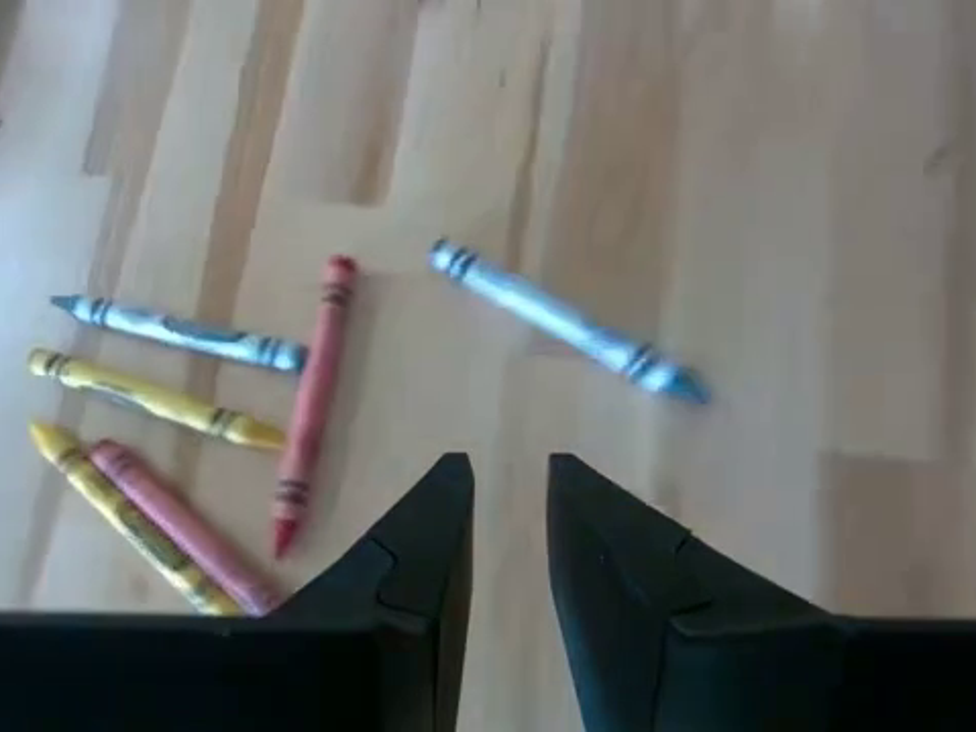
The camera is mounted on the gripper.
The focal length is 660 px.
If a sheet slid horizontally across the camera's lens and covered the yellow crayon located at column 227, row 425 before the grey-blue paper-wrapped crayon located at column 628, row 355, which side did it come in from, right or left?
left
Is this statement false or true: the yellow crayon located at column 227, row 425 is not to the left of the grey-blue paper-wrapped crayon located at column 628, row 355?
false
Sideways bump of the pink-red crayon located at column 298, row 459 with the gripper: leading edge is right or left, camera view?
left
